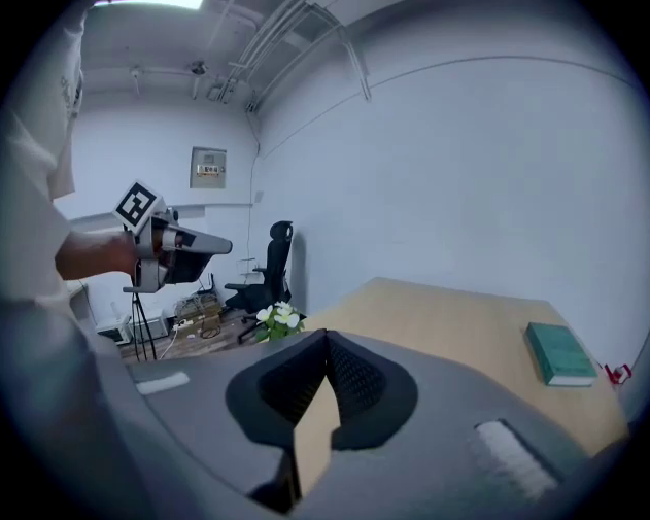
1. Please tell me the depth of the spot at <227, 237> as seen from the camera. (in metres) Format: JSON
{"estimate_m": 1.839}
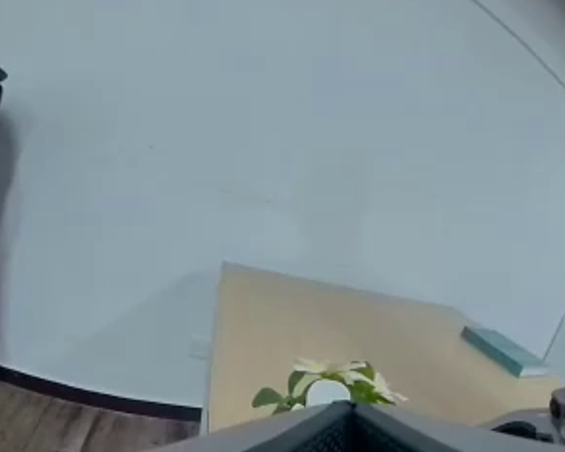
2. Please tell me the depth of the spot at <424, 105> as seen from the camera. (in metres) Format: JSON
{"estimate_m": 0.994}
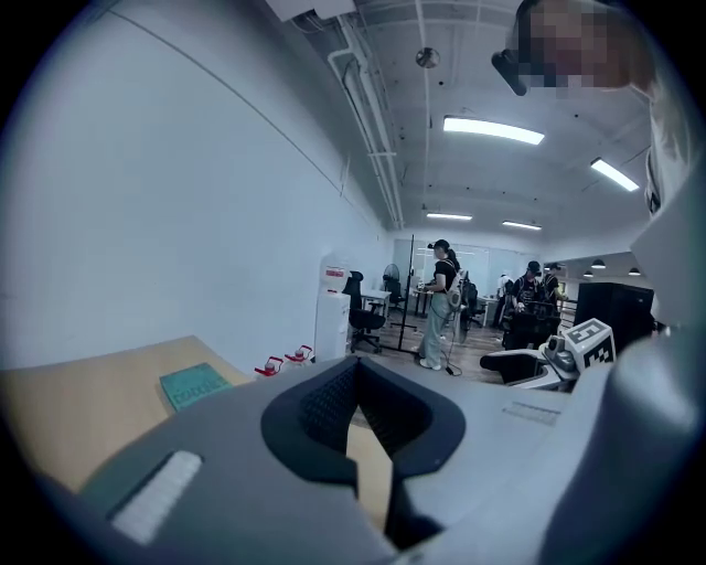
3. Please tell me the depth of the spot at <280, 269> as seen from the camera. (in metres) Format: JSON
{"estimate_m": 1.184}
